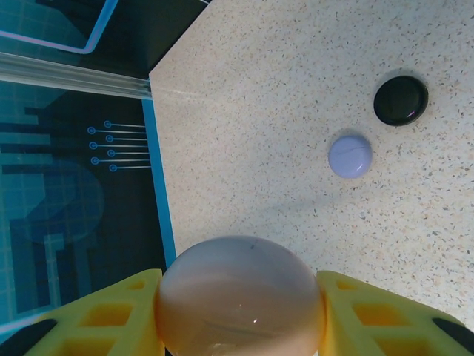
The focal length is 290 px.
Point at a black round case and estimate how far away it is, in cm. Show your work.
Pixel: (400, 100)
Endpoints: (383, 83), (417, 117)
Size in pixels = sqrt((417 - 383)^2 + (117 - 83)^2) = 48 px
Physical size ≈ 4.8 cm
Depth = focal length * physical size / size in pixels = 290 * 4.8 / 48 = 29.0 cm
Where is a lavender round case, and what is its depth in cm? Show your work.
Pixel: (349, 155)
Endpoints: (350, 133), (350, 178)
Size in pixels = 178 - 133 = 45 px
Physical size ≈ 5.0 cm
Depth = focal length * physical size / size in pixels = 290 * 5.0 / 45 = 32.2 cm
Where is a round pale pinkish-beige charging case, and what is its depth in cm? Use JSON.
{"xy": [241, 297], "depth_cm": 7.7}
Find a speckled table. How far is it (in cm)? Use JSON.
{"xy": [259, 111], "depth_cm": 44.8}
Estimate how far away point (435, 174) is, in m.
0.28
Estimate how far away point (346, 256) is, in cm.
35.1
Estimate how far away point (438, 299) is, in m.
0.28
